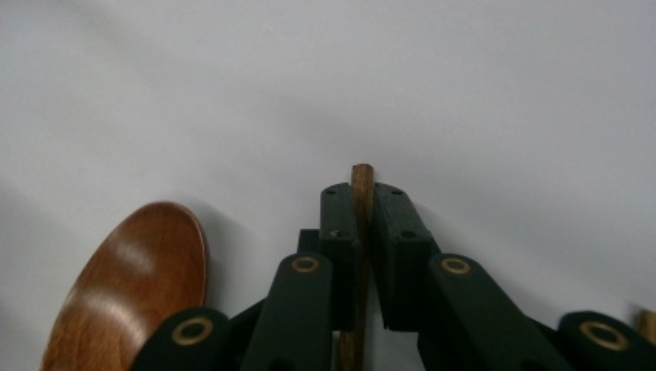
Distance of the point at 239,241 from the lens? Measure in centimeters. 11.5
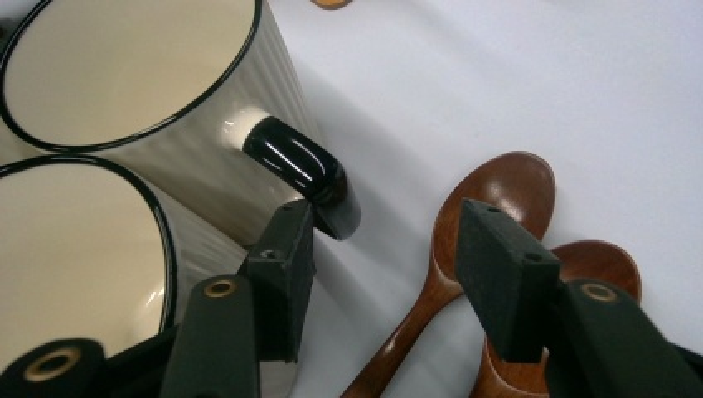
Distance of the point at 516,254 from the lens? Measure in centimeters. 7.0
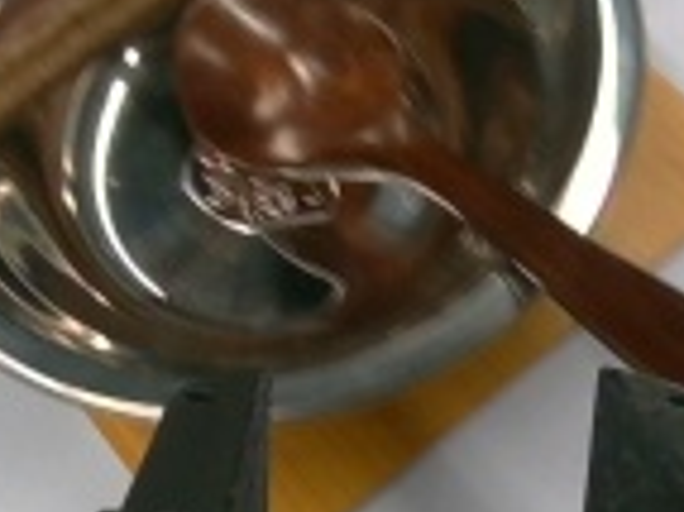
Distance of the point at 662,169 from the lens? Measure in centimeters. 22.4
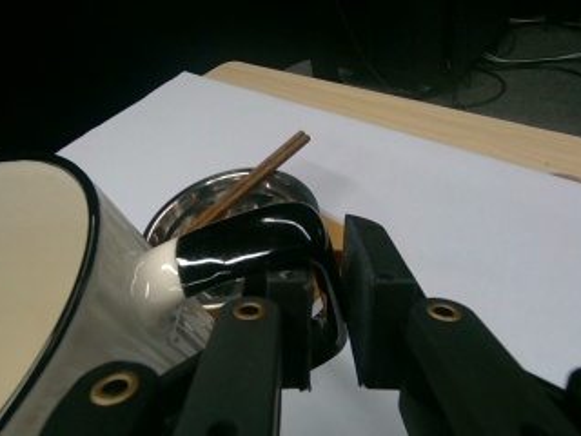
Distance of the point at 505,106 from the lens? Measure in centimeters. 161.4
